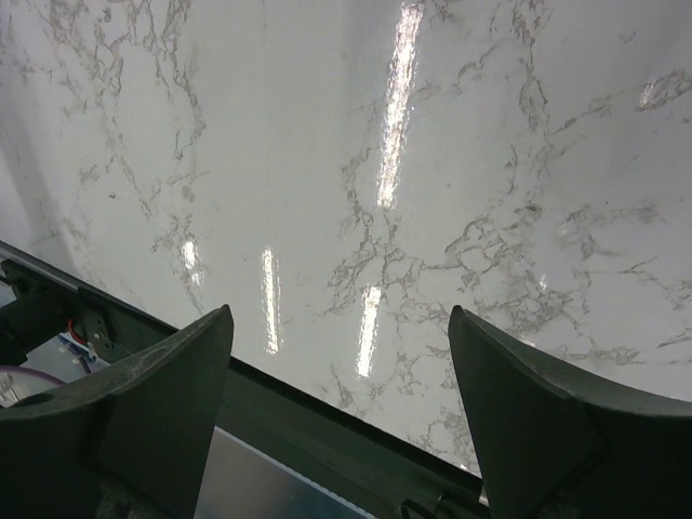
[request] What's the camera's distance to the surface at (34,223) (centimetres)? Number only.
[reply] 47.9
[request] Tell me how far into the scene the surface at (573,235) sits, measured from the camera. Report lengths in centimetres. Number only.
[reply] 21.0
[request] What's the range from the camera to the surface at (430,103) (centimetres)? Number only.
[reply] 21.1
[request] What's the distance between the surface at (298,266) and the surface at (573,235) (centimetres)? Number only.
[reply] 18.0
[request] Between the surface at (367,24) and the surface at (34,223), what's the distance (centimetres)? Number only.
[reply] 46.3
